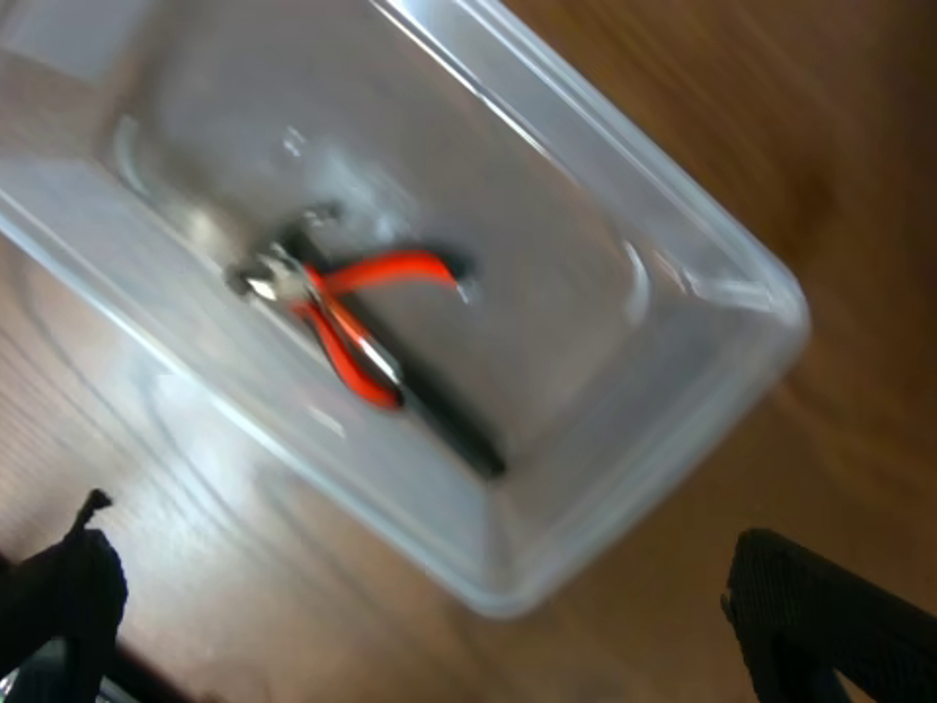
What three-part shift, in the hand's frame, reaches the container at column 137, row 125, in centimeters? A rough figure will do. 15 cm left; 4 cm up; 28 cm forward.
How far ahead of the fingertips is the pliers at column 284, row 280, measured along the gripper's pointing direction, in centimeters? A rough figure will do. 26 cm.
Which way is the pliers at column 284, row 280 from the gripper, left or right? Left.
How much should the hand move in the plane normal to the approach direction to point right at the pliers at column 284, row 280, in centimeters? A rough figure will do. 8 cm left; 4 cm down.
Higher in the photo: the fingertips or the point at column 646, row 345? The point at column 646, row 345.
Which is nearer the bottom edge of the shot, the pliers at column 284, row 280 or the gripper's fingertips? The gripper's fingertips.
